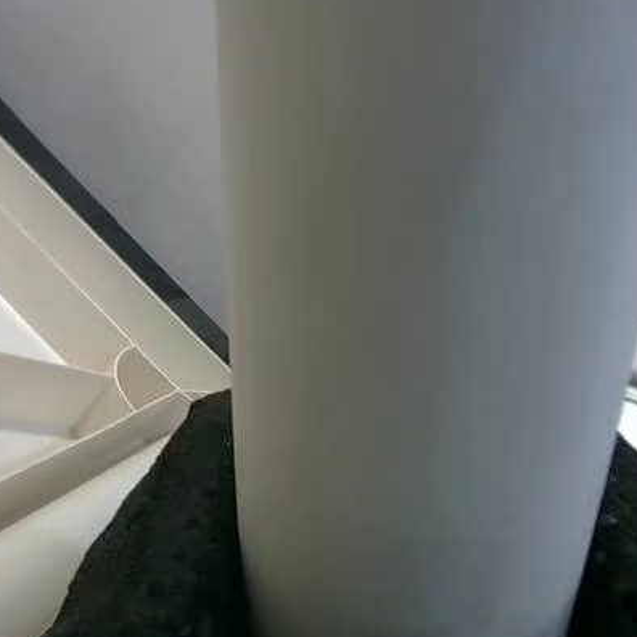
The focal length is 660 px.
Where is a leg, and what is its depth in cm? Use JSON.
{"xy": [435, 335], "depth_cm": 5.4}
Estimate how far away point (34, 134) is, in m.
0.508
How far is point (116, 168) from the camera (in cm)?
51.1
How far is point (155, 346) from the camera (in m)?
0.335
